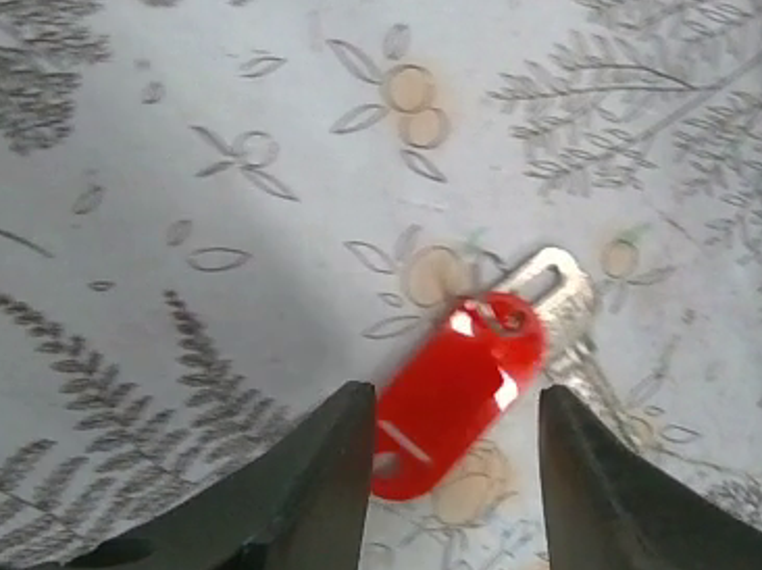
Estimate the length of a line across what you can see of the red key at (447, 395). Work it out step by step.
Physical size ~ 2.1 cm
Edges: (411, 362), (486, 429)
Apparent size = sqrt((486 - 411)**2 + (429 - 362)**2) = 101 px
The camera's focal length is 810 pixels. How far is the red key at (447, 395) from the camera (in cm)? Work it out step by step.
Depth = focal length * physical size / apparent size = 810 * 2.1 / 101 = 16.8 cm
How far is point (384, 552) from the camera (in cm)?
16.2
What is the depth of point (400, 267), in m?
0.16
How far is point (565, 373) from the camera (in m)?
0.17
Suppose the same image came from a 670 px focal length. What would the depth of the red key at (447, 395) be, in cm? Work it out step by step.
Depth = focal length * physical size / apparent size = 670 * 2.1 / 101 = 13.9 cm
